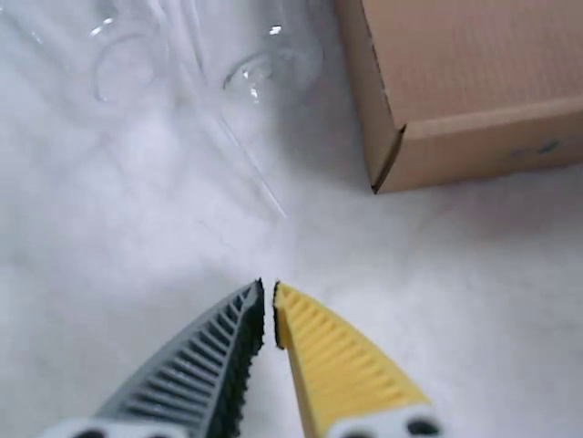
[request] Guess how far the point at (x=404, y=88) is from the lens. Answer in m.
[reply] Close to 0.103 m.
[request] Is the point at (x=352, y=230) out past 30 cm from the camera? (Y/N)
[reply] N
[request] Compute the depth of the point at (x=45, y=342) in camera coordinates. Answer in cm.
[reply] Estimated at 15.6 cm.
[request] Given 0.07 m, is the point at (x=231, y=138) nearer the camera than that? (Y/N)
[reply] N
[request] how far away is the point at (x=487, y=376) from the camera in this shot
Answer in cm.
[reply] I'd estimate 14.6 cm.
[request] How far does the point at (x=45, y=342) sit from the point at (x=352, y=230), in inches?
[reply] Estimated: 4.8 in.
